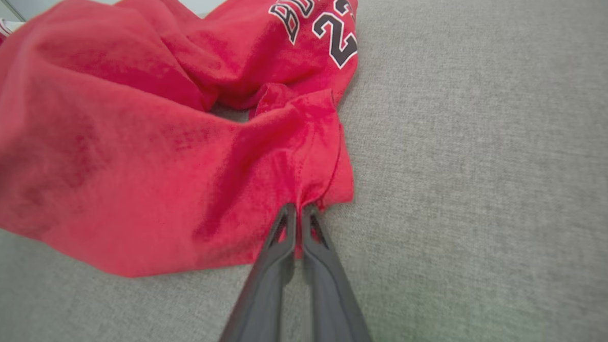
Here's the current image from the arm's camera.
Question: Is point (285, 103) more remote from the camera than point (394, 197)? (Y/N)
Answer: Y

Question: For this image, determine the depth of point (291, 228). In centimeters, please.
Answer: 8.5 cm

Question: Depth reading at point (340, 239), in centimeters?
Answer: 10.3 cm

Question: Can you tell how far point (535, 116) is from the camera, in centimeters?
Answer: 11.8 cm

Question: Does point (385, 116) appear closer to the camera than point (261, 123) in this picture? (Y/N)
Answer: N

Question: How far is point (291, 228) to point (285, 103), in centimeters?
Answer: 7.4 cm

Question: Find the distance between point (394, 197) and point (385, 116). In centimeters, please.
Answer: 5.0 cm

